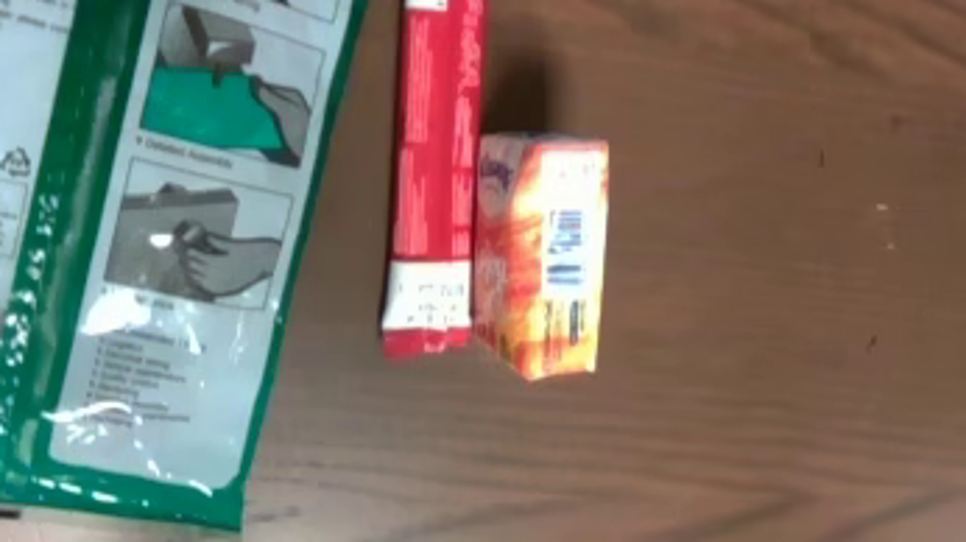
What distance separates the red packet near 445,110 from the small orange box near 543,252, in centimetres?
Around 6.2 centimetres
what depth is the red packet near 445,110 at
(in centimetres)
Around 30.3 centimetres
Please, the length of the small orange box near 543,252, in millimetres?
Around 75 millimetres
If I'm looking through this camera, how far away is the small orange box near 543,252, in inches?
Around 11.0 inches
